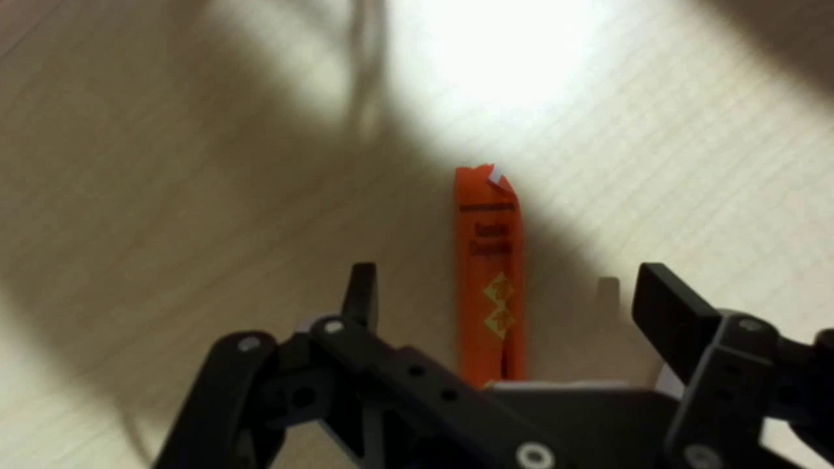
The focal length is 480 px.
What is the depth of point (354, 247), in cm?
19.5
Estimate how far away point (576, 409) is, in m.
0.091
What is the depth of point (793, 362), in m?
0.112
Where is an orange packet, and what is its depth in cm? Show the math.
Pixel: (487, 212)
Edges: (457, 276), (522, 274)
Size in pixels = √((522 − 457)² + (276 − 274)²) = 65 px
Physical size ≈ 2.6 cm
Depth = focal length × physical size / size in pixels = 480 × 2.6 / 65 = 19.2 cm
